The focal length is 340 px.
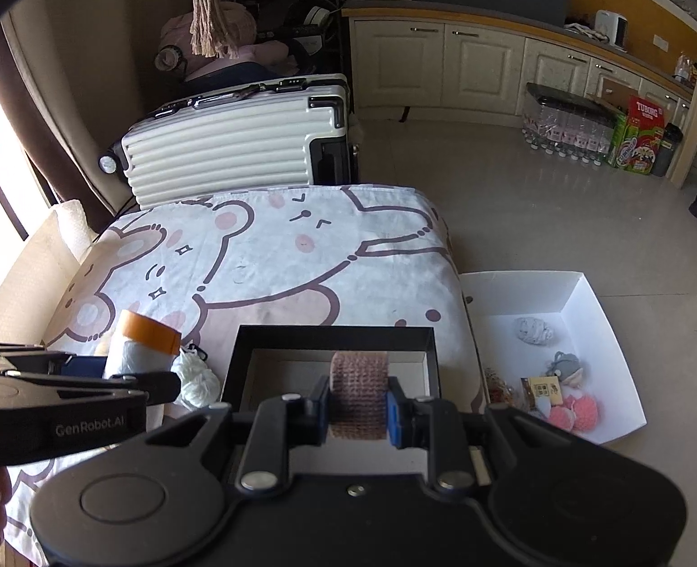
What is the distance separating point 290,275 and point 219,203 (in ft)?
0.874

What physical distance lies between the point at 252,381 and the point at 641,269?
997 mm

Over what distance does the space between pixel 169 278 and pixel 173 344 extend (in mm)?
367

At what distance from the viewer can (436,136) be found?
1.202 meters

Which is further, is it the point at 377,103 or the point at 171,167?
the point at 377,103

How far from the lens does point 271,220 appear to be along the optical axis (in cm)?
57.3

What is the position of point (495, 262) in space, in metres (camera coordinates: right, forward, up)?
(0.333, 0.713, 0.050)

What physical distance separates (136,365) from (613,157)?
5.465ft

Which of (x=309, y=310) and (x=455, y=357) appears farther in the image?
(x=309, y=310)

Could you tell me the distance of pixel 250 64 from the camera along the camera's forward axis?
651 mm

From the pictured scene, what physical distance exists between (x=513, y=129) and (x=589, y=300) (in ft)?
3.673

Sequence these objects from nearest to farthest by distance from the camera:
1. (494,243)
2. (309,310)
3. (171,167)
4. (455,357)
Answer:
(455,357) → (309,310) → (171,167) → (494,243)

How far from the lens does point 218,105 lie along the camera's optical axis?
0.545 meters

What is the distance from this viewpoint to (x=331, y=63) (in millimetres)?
1143

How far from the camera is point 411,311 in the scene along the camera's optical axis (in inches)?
16.64

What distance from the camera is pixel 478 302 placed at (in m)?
0.576

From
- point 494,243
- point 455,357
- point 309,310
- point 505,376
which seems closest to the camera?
point 455,357

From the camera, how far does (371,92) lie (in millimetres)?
1245

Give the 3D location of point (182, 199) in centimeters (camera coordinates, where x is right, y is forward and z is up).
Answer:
(-35.8, 64.8, 18.3)

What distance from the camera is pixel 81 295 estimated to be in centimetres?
50.0

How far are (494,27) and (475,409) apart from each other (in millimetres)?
1397

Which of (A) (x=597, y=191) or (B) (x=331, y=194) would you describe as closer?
(B) (x=331, y=194)

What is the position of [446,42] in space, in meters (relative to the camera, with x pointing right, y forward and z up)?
(0.376, 1.048, 0.969)
